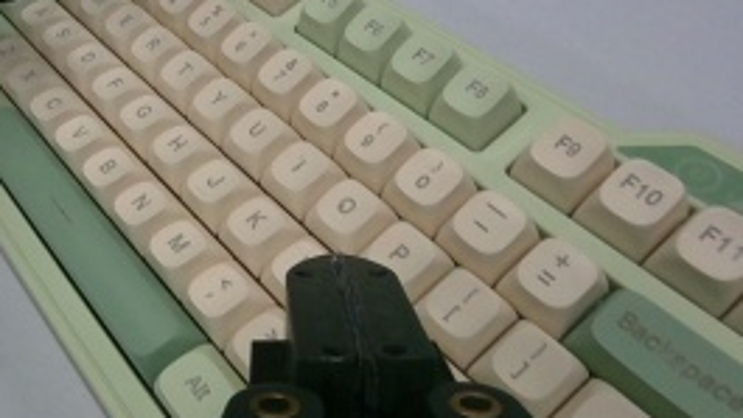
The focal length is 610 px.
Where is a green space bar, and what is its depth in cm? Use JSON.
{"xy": [150, 324], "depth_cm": 15.0}
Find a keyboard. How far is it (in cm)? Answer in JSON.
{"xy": [203, 119], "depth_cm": 18.1}
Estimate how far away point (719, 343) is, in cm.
12.4
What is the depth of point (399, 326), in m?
0.082
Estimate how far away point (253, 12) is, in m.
0.204
